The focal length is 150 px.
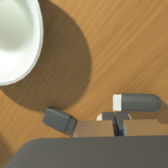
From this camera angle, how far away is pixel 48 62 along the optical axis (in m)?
0.177

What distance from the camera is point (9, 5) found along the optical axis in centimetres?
16.2

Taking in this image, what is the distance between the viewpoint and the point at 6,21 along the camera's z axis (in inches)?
6.67

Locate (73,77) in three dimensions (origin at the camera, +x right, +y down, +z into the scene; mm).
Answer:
(-12, -8, 174)

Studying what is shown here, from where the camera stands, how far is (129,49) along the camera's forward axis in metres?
0.145

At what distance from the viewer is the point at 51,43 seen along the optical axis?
0.549ft

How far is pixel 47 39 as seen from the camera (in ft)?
0.549

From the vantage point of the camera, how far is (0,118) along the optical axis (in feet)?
0.748

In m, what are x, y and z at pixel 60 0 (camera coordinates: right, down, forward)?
(-0.023, -0.083, 0.150)

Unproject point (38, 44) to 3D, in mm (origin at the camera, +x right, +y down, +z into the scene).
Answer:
(-45, -40, 155)

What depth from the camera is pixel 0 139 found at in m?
0.244

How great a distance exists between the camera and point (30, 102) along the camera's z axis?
0.669 feet
